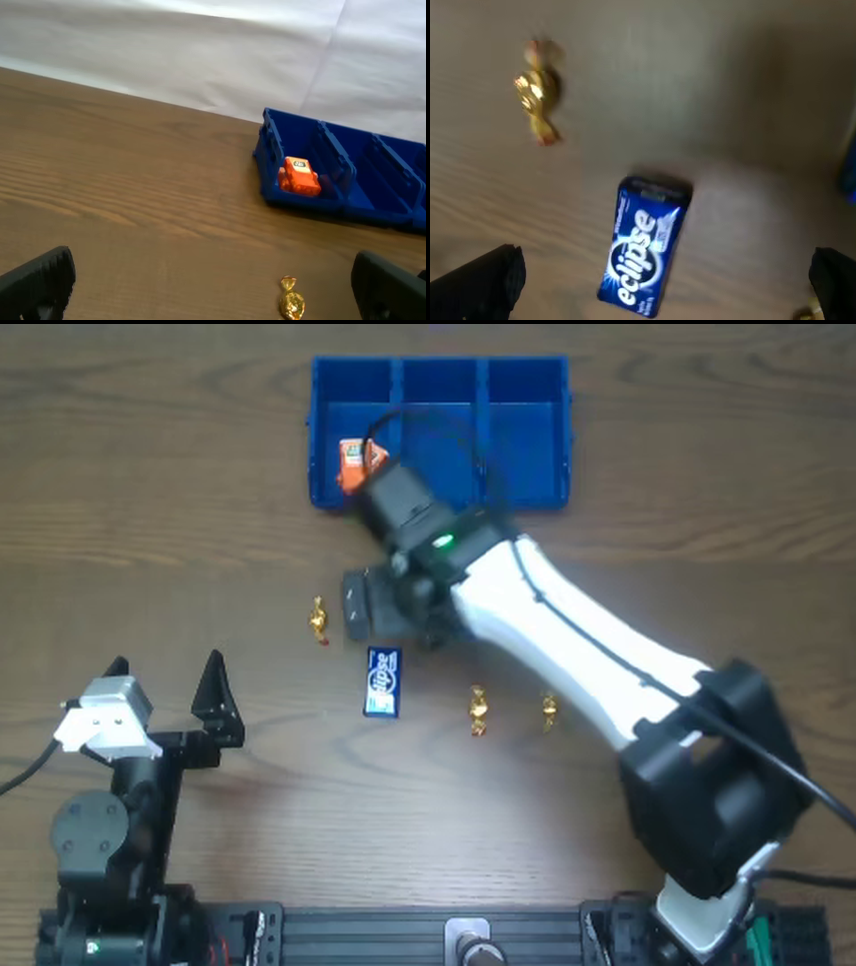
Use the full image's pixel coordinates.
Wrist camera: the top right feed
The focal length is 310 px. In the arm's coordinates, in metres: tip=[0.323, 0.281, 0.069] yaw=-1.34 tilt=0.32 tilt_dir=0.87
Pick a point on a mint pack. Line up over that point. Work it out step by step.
Mint pack: at (645, 247)
Going straight down, the gripper lands at: (700, 174)
Error right in the picture ≈ -0.026 m
Error up in the picture ≈ -0.037 m
Picture right, in the arm's axes = (cos(yaw), sin(yaw)) = (cos(-1.34), sin(-1.34)) = (0.229, -0.973)
Picture up, in the arm's axes = (-sin(yaw), cos(yaw)) = (0.973, 0.229)
Move = error right × picture right + error up × picture up = -0.026 × (0.229, -0.973) + (-0.037) × (0.973, 0.229) = (-0.042, 0.017) m
Target = tip + move = (0.323, 0.281) + (-0.042, 0.017) = (0.281, 0.298) m
Distance to move = √((-0.042)² + 0.017²) = 0.045 m
Lined up before the move (within 0.02 m)? 0.045 ≥ 0.02, so no
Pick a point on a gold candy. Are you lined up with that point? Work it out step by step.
Gold candy: at (538, 94)
Going straight down, the gripper lands at: (700, 174)
Error right in the picture ≈ -0.091 m
Error up in the picture ≈ 0.043 m
Picture right, in the arm's axes = (cos(yaw), sin(yaw)) = (cos(-1.34), sin(-1.34)) = (0.229, -0.973)
Picture up, in the arm's axes = (-sin(yaw), cos(yaw)) = (0.973, 0.229)
Move = error right × picture right + error up × picture up = -0.091 × (0.229, -0.973) + 0.043 × (0.973, 0.229) = (0.021, 0.098) m
Target = tip + move = (0.323, 0.281) + (0.021, 0.098) = (0.344, 0.379) m
Distance to move = √(0.021² + 0.098²) = 0.100 m
Lined up (within 0.02 m)? 0.100 ≥ 0.02, so no
